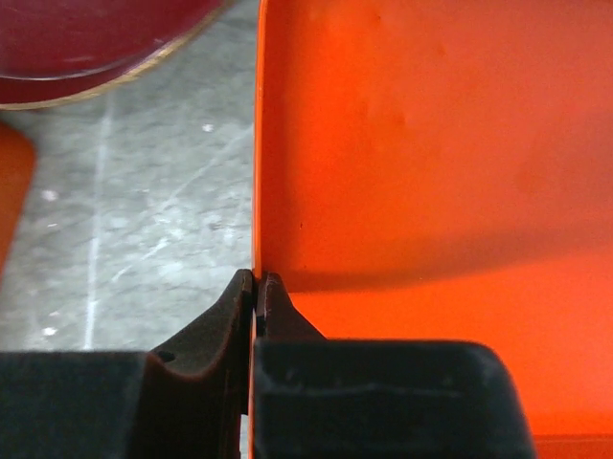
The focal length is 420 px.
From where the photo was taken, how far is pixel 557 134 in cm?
15.6

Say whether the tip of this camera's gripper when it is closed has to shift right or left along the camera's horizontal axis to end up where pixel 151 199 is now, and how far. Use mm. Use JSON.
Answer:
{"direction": "left", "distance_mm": 64}

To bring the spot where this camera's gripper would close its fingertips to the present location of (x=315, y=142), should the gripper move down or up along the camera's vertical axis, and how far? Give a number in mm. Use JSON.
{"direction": "up", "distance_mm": 49}

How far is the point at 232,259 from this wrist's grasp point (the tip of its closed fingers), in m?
0.077

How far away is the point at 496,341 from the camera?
17.3 cm

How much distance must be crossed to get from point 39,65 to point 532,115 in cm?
21.0

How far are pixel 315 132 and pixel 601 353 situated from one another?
0.149 m

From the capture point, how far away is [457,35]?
0.144 m

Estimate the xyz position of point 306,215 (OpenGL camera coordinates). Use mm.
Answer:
(0, 5, -153)

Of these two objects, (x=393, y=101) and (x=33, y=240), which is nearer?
(x=393, y=101)

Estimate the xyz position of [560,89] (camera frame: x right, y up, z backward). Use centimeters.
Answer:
(9.0, 5.0, -15.2)

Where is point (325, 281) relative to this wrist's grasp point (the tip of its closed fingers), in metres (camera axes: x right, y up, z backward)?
(0.023, -0.002, -0.011)

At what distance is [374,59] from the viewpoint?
14.3 centimetres

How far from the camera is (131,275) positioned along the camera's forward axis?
0.756 ft

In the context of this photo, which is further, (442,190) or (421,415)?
(442,190)

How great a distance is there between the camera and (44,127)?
0.199 metres

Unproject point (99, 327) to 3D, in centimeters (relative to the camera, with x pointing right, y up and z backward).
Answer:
(-12.8, -6.1, -24.7)

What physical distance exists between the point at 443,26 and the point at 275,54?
58 mm

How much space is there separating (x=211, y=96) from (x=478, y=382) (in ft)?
0.593

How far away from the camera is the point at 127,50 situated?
179 millimetres

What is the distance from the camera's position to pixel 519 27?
0.145m

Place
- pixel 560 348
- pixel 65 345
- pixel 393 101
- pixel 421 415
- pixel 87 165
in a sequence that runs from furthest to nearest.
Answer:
1. pixel 65 345
2. pixel 87 165
3. pixel 560 348
4. pixel 393 101
5. pixel 421 415

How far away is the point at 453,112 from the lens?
0.150m

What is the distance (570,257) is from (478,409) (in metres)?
0.163

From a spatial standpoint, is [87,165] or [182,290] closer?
[87,165]

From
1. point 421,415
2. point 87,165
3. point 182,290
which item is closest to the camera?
point 421,415

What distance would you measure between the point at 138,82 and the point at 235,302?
134 millimetres
